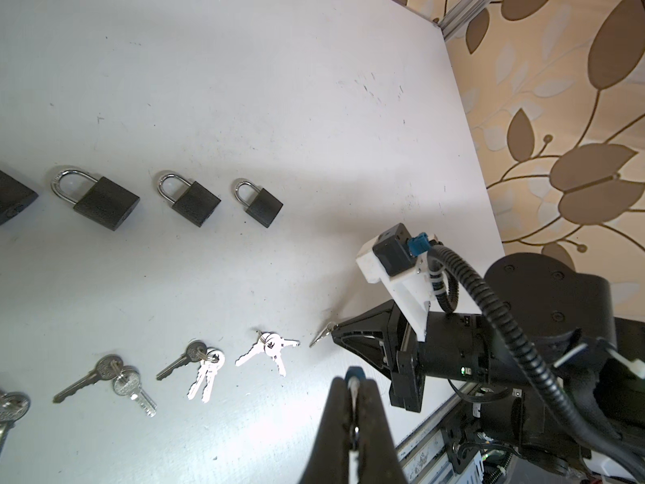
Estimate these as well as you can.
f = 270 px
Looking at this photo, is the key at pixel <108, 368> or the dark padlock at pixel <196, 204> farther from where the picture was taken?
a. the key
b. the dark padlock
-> b.
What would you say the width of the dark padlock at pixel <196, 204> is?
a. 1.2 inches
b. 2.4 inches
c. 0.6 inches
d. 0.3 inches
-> a.
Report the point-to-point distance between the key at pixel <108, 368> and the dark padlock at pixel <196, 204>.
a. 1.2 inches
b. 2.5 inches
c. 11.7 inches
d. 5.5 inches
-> d.
